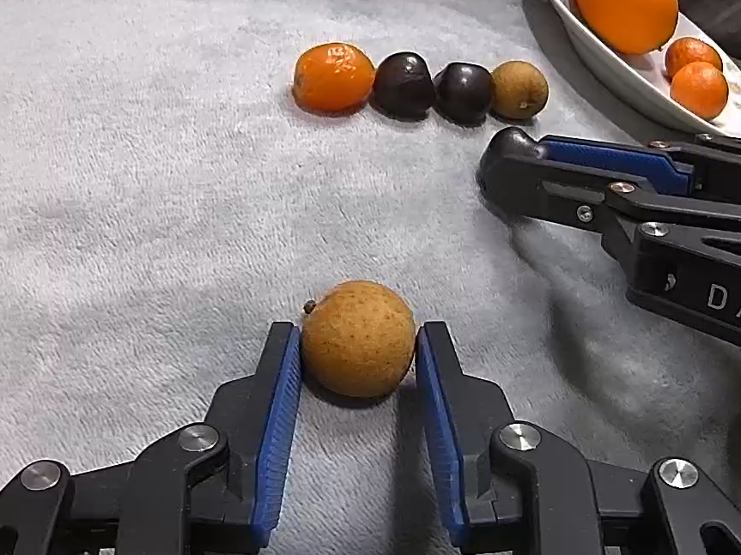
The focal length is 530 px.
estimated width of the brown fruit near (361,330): 2.5 cm
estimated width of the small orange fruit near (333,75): 2.8 cm
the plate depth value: 21.7 cm
